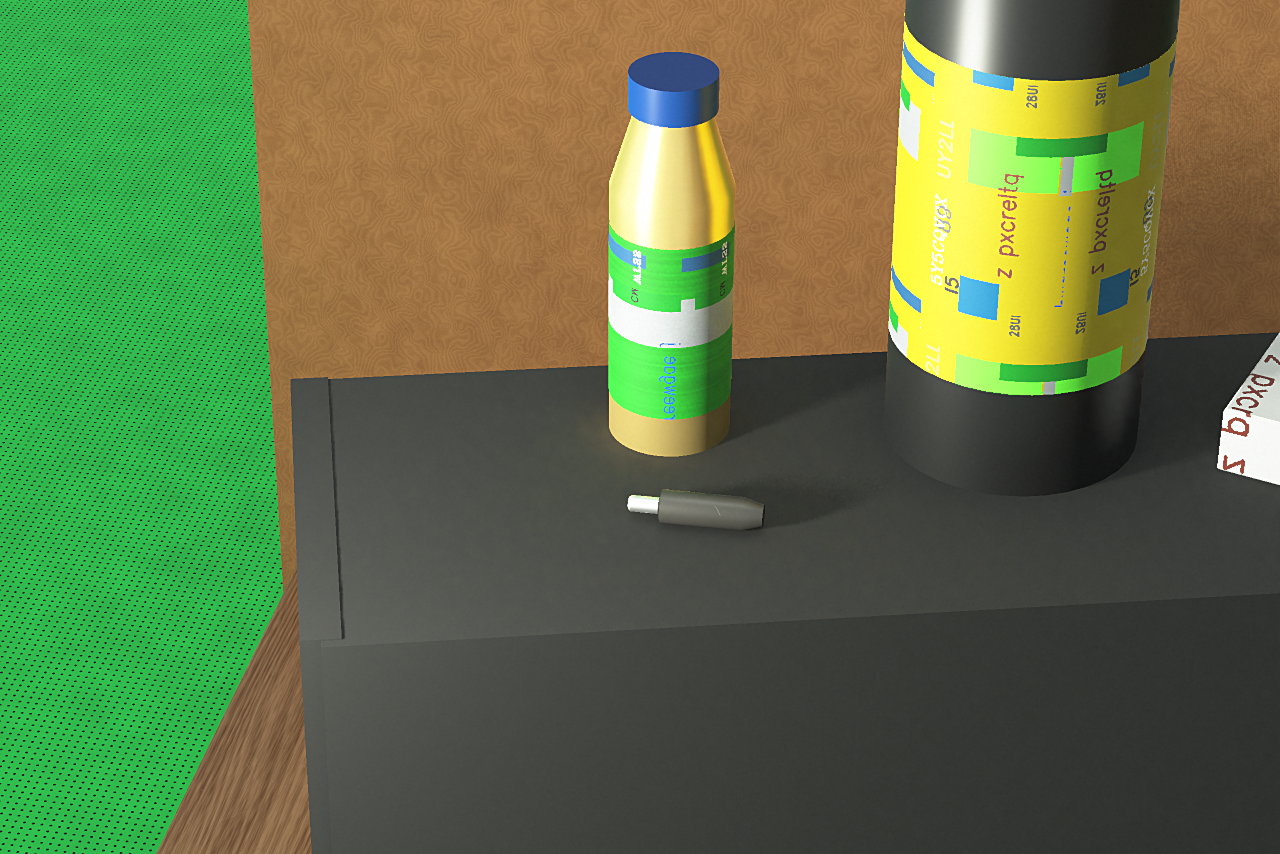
how far away is the plug near 701,509 from the bottle near 671,262
a) 1.7in
b) 6.3in
c) 3.2in
d) 0.9in
-> c
Which of the bottle near 671,262 and point 263,645 is the camera farther from?
a) the bottle near 671,262
b) point 263,645
-> b
Less than 60in from the camera: is that where point 720,713 is?
a) Yes
b) No
-> a
When you look at this photo, can you tell me which of the two, point 1164,264 or the plug near 701,509, is positioned farther away from the camera that took it?
a) point 1164,264
b) the plug near 701,509
-> a
